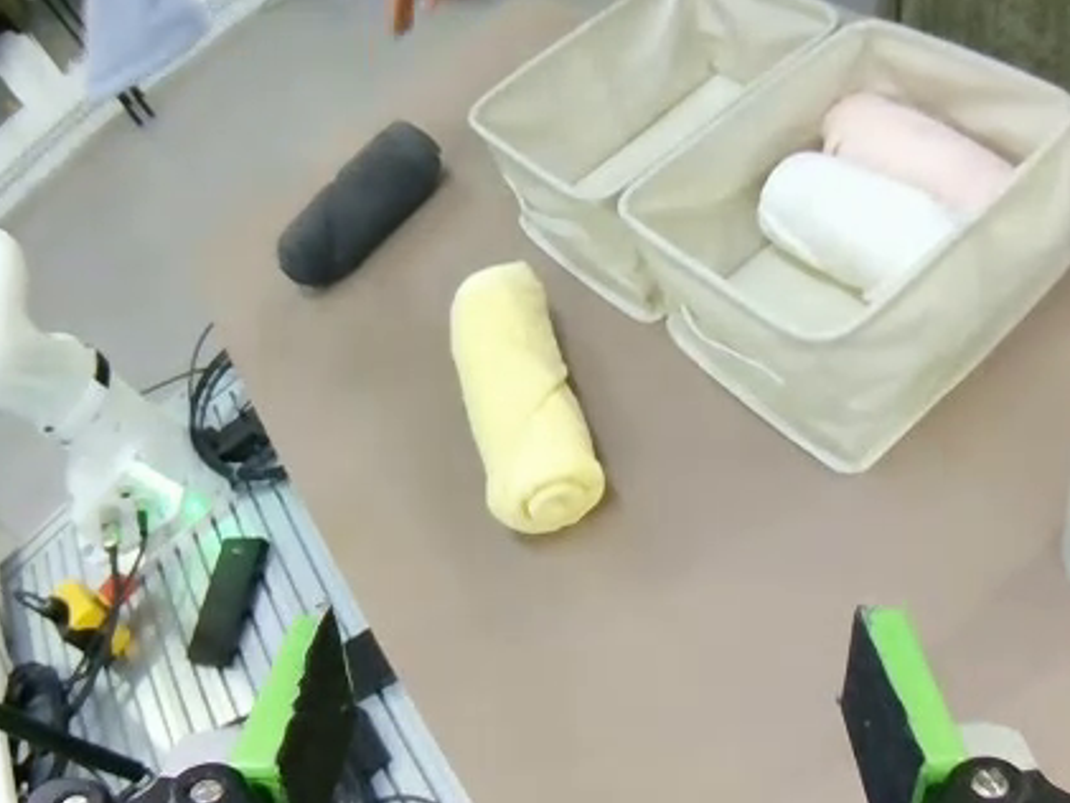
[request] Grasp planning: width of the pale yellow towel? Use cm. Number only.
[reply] 7.8
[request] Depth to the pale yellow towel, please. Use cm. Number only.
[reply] 62.6
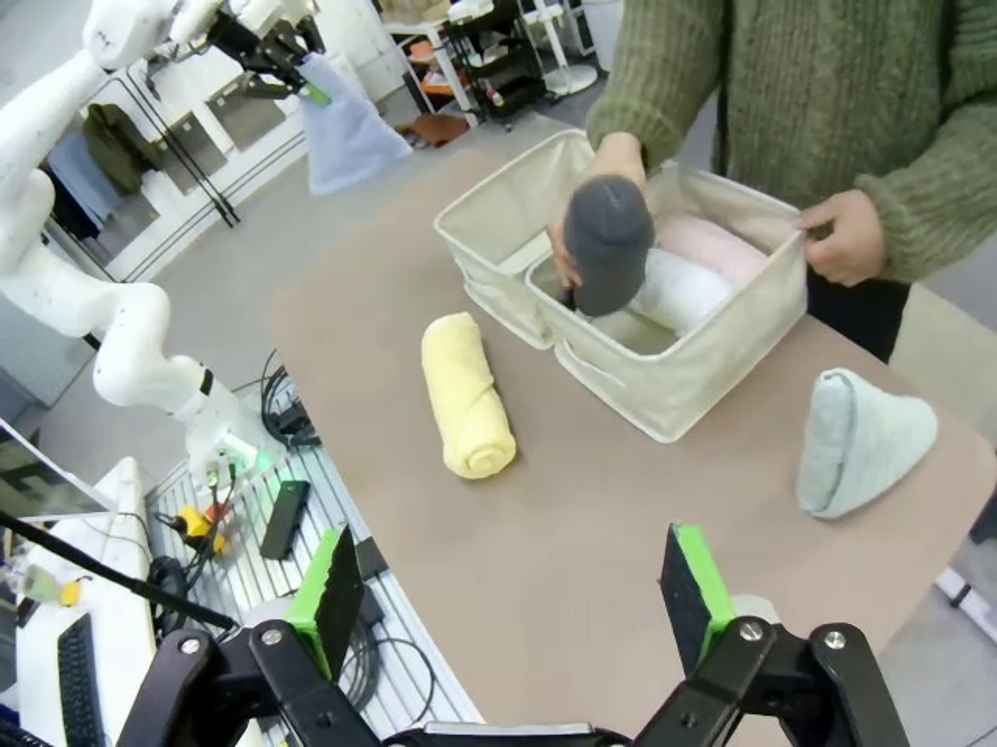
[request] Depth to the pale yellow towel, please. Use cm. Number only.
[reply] 62.6
